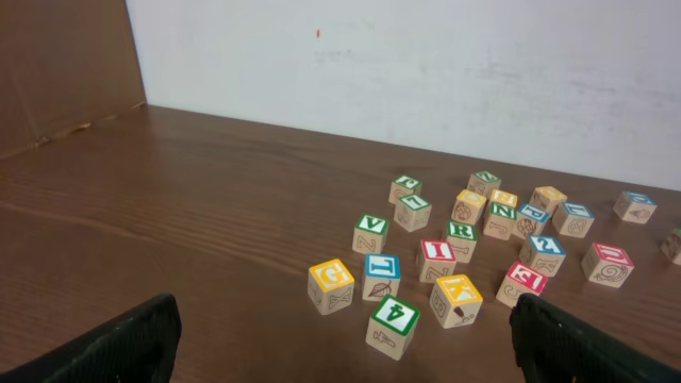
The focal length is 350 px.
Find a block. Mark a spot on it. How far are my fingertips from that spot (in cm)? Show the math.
Where the fingertips would meet: at (339, 314), depth: about 9.5 cm
Block: at (394, 319), depth: about 25.9 cm
Forward = object depth - fingertip depth = 25.9 - 9.5 = 16.4 cm
Right of the fingertips: about 3.9 cm
Down from the fingertips: about 6.2 cm
Straight-line distance = sqrt(forward^2 + right^2 + down^2) = sqrt(16.4^2 + 3.9^2 + 6.2^2) = 18.0 cm
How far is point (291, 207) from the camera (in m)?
0.42
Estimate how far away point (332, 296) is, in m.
0.28
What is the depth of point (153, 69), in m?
0.65
